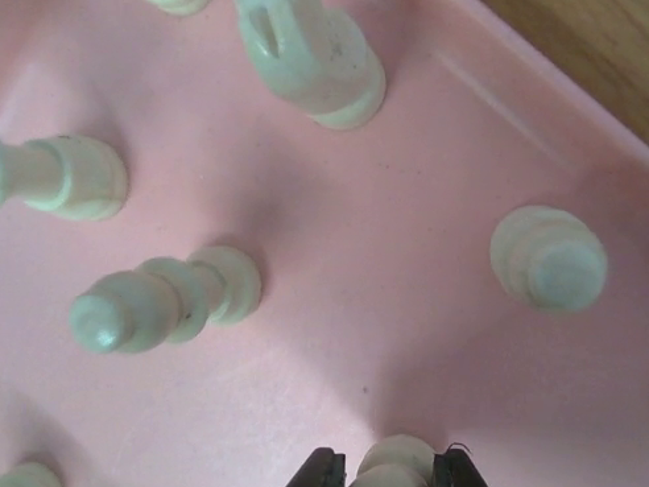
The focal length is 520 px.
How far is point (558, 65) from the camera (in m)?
0.10
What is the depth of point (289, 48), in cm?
6.5
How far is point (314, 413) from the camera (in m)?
0.11
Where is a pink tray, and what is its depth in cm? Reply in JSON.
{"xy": [387, 329], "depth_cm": 10.7}
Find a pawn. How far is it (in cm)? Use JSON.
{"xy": [157, 302], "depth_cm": 7.8}
